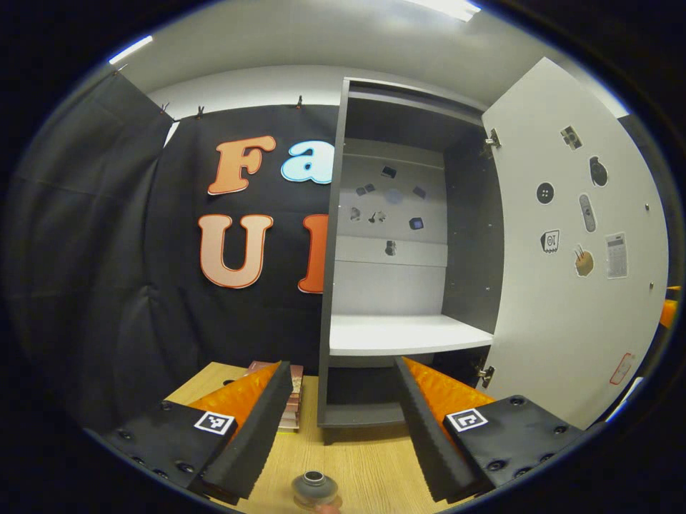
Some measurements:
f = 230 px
Could you estimate how much farther point (198,153) is from the camera than point (407,103)? Give it in inches. Digits only.

15.2

From this vantage point, how far off is point (479,235)? Give it in inches. Digits only.

19.2

What distance separates point (349,371) from the camera? Give it in inches. Digits only.

23.2

